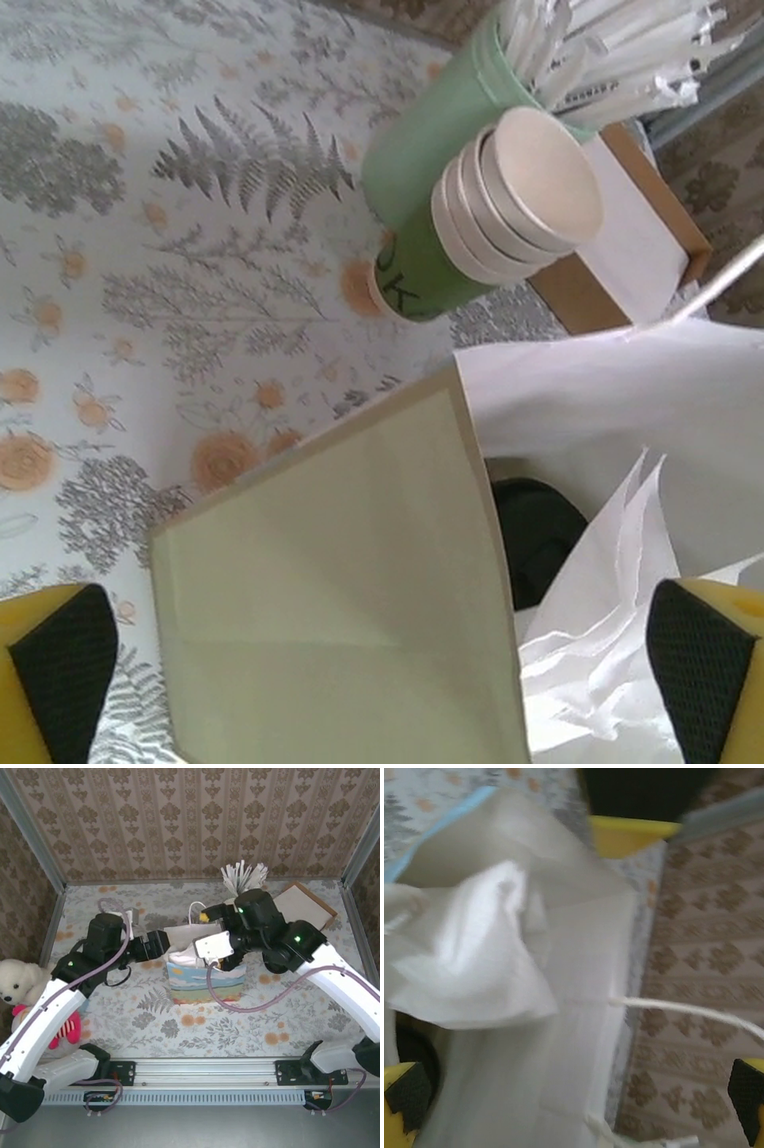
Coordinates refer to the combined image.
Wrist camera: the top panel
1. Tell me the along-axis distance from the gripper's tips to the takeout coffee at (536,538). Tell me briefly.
Still 163 mm.
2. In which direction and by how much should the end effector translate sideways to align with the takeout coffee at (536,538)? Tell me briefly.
Probably 77 mm right.
